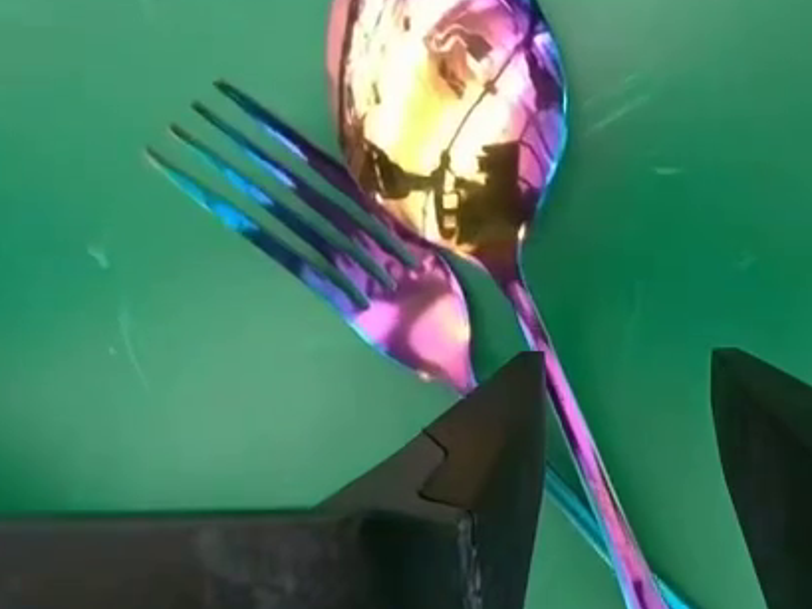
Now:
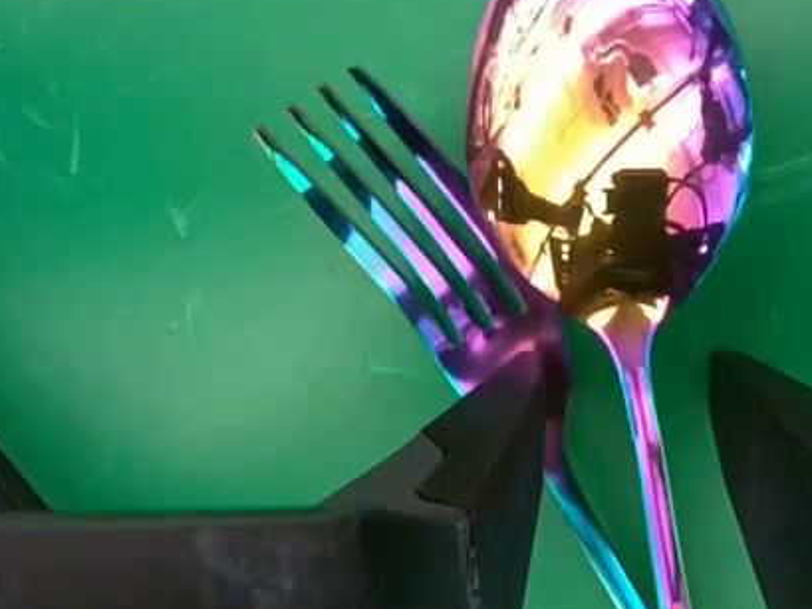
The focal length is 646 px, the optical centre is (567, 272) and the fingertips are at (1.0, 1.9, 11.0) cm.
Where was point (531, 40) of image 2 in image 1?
[377, 41]
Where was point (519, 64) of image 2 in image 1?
[370, 63]
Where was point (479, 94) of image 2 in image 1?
[344, 99]
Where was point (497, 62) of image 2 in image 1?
[352, 67]
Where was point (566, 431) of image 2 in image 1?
[472, 353]
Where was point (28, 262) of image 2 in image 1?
out of view
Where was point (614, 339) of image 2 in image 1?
[485, 260]
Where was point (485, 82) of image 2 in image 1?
[347, 87]
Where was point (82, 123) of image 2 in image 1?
out of view
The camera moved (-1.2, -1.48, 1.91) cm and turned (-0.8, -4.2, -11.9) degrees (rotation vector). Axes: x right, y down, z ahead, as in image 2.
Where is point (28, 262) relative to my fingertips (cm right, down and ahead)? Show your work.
Same point in image 1: out of view, so can't triangulate
Estimated depth ≈ 12.8 cm
Right of the camera = (x − centre x) × depth / focal length = (28 − 567) × 12.8 / 646 = -10.7 cm
Down from the camera = (y − centre y) × depth / focal length = (262 − 272) × 12.8 / 646 = -0.2 cm
Offset = (right, down, depth) − fingertips = (-10.7, -0.2, 12.8) − (1.0, 1.9, 11.0) = (-11.7, -2.1, 1.8) cm
Between the fingers? no
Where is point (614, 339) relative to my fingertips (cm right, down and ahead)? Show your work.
Same point in image 1: (485, 260)
Lens distortion: small
With the camera's turn undone = (485, 260) rotated by (0.8, 4.2, 11.9) degrees = (538, 239)
Disparity in y = 239 − 339 = -100 px
Pixels from centre = 239 − 272 = -33 px
Depth = (focal length × move down − pixels from centre × move ahead) / disparity = (646 × (-1.48) − (-33) × 1.91) / (-100) = (-956.08 − (-63.03)) / (-100) = -893.05 / (-100) = 8.9 cm
Right of the camera = (x − centre x) × depth / focal length = (614 − 567) × 8.9 / 646 = 0.6 cm
Down from the camera = (y − centre y) × depth / focal length = (339 − 272) × 8.9 / 646 = 0.9 cm
Offset = (right, down, depth) − fingertips = (0.6, 0.9, 8.9) − (1.0, 1.9, 11.0) = (-0.4, -1.0, -2.1) cm
Between the fingers? maybe
